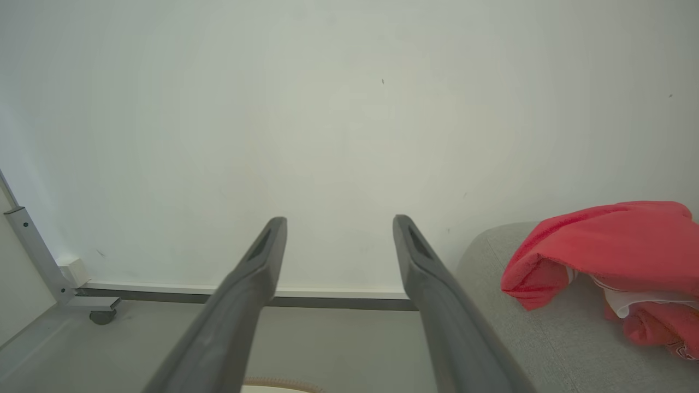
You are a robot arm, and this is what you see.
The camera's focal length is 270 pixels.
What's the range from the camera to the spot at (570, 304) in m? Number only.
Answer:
0.297
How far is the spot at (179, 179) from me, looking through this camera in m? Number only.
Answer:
0.644
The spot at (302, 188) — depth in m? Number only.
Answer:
0.618
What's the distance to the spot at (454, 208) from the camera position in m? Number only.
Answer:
0.596
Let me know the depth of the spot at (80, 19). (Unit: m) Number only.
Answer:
0.517
